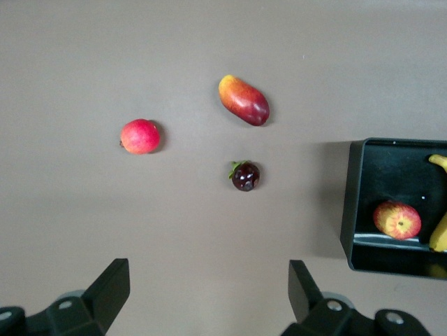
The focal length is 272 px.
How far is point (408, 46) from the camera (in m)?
0.510
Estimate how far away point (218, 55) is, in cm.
56.8
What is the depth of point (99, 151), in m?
0.642
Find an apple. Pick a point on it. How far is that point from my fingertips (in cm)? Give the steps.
Where the fingertips would meet: at (208, 273), depth ≈ 16.4 cm
Apple: at (397, 220), depth ≈ 49.7 cm
Forward = object depth − fingertip depth = 49.7 − 16.4 = 33.3 cm
Right of the fingertips ≈ 32.9 cm
Down from the fingertips ≈ 3.0 cm
Distance = √(forward² + right² + down²) = √(33.3² + 32.9² + 3.0²) = 46.9 cm
